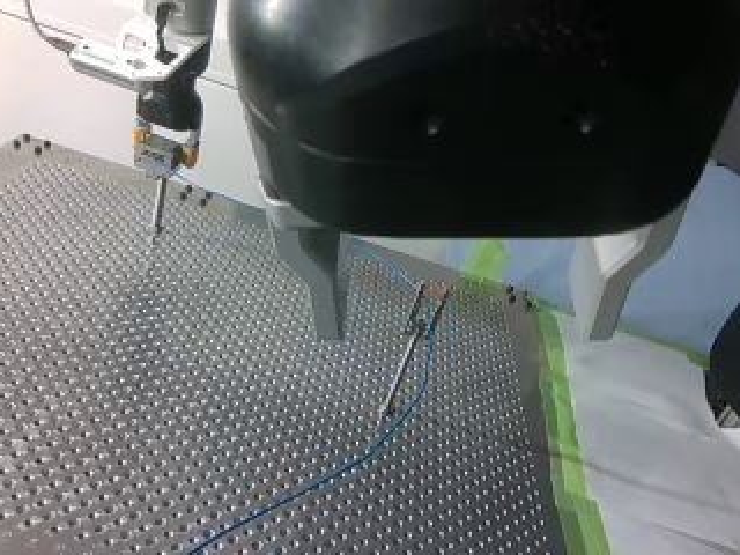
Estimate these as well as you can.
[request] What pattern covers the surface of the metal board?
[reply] A regular grid of small holes
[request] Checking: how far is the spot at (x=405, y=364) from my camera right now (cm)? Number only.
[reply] 74.9
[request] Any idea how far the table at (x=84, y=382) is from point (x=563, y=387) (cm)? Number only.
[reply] 58.7
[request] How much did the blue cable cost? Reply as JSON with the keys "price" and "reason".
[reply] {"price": null, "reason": "The photo doesn't show what the cable cost."}
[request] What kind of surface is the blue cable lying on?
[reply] A grey perforated metal tabletop
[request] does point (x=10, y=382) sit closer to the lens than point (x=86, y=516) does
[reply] No.
